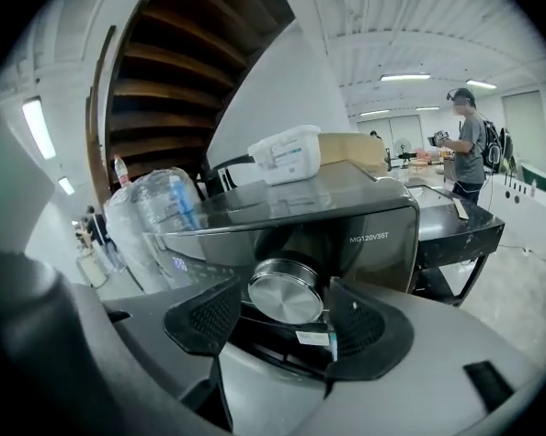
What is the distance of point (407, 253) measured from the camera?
0.07 m

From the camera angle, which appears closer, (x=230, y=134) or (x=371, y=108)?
(x=230, y=134)

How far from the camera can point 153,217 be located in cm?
59.4

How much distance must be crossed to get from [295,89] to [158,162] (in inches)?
66.06

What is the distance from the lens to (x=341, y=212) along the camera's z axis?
80mm

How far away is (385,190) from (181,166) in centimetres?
206.5

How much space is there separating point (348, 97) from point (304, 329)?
4859 millimetres

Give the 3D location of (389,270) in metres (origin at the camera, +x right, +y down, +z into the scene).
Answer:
(0.082, 0.039, 0.077)

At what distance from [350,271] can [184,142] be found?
1.88 meters

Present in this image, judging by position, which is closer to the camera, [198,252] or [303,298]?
[303,298]

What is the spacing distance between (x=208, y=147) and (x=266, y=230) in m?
1.99

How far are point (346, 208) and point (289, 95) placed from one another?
1605 millimetres

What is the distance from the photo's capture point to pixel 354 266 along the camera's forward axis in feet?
0.28

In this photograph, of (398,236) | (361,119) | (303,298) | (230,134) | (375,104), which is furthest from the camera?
(361,119)

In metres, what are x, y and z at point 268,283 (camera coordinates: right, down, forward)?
(-0.003, 0.046, 0.093)

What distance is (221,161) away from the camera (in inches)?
66.04

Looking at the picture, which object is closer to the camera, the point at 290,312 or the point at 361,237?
the point at 361,237

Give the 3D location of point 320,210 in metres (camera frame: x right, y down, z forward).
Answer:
(0.031, -0.005, 0.088)

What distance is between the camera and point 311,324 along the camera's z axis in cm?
12.7

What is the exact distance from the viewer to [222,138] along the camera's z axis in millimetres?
1514

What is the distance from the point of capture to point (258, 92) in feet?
3.77

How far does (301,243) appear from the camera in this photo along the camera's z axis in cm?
9.5

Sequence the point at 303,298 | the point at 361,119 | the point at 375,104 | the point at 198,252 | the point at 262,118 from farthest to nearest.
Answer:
the point at 361,119 → the point at 375,104 → the point at 262,118 → the point at 198,252 → the point at 303,298
